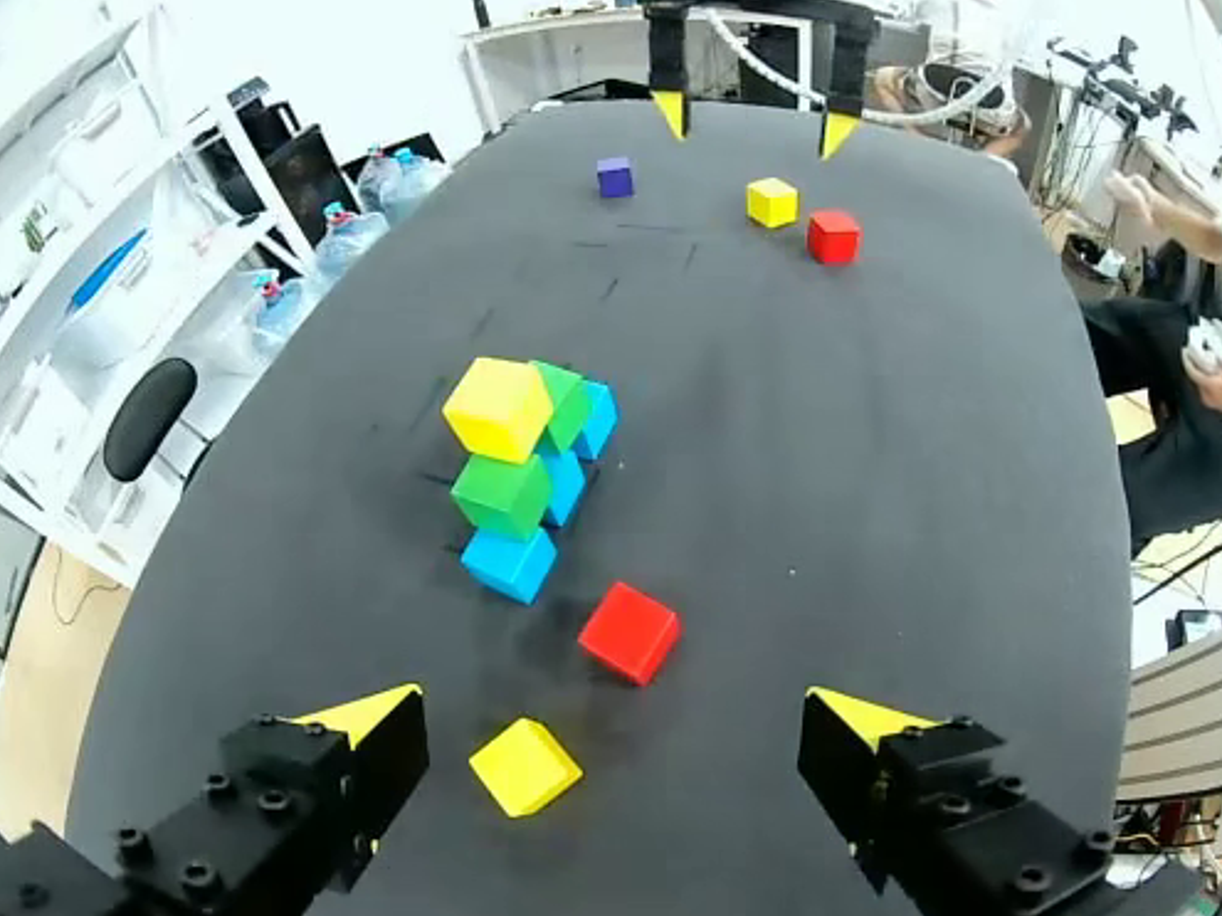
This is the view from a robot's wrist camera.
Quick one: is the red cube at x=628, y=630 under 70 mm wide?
Yes.
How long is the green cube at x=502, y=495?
Roughly 42 mm.
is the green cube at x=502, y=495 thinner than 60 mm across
Yes.
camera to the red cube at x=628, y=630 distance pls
Roughly 207 mm.
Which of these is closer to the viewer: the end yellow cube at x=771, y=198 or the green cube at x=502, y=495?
The green cube.
